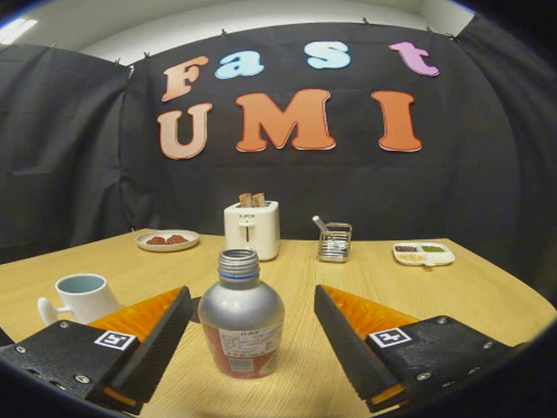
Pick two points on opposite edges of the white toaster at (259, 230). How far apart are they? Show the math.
True size ≈ 14.4 cm
Edges: (224, 232), (279, 230)
Size in pixels = √((279 - 224)² + (232 - 230)²) = 55 px
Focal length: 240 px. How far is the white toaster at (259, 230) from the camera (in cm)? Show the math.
Distance from the camera = focal length · true size / size in pixels = 240 · 14.4 / 55 = 62.8 cm
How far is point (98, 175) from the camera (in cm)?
100.6
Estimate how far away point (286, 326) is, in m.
0.315
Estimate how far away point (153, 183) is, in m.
1.160
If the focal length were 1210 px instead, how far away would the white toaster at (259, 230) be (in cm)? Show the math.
Distance from the camera = focal length · true size / size in pixels = 1210 · 14.4 / 55 = 316.8 cm
